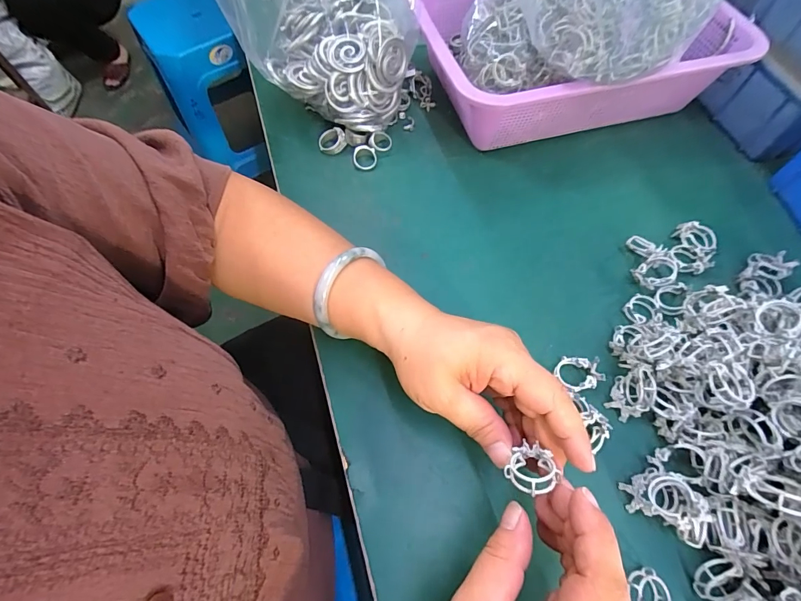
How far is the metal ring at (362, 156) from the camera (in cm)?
39.0
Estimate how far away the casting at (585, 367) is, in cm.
28.4
